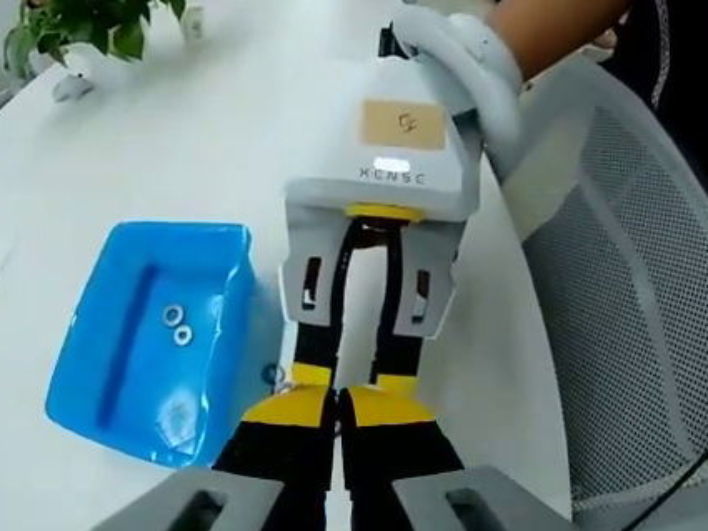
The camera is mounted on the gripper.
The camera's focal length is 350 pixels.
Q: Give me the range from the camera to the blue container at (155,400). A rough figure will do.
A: 21 centimetres from the camera.
